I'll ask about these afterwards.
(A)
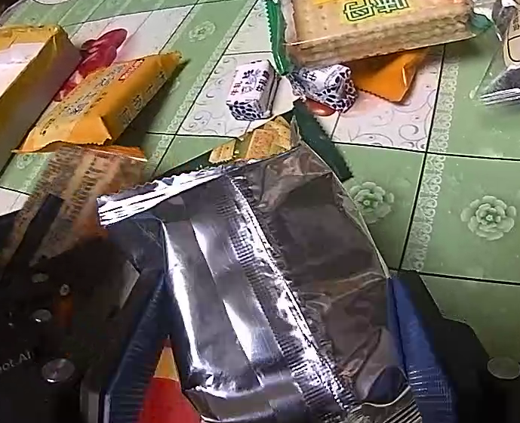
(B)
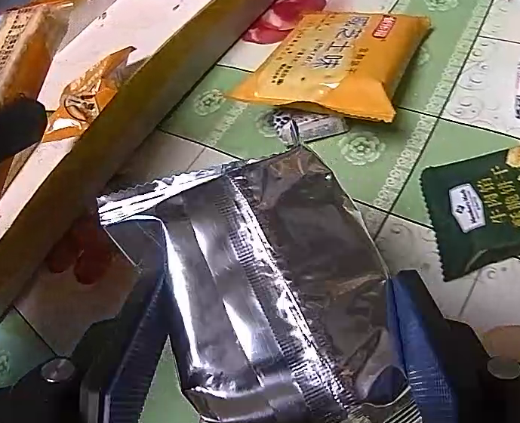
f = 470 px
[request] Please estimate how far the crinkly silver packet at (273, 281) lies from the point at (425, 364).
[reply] About 41 millimeters.
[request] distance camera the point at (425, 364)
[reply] About 88 millimeters.
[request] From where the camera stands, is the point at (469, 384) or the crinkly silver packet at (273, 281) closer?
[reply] The point at (469, 384).
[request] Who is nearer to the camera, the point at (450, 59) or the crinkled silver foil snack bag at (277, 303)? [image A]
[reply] The crinkled silver foil snack bag at (277, 303).
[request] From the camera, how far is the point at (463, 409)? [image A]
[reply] About 70 millimeters.
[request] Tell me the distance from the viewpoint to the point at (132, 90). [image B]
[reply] About 241 millimeters.
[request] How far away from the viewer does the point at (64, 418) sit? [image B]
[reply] About 71 millimeters.
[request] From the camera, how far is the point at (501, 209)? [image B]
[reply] About 165 millimeters.
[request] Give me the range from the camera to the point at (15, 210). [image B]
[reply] About 272 millimeters.
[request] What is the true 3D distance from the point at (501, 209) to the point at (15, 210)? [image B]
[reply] About 274 millimeters.
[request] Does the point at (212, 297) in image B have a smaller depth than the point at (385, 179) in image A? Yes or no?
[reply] Yes.
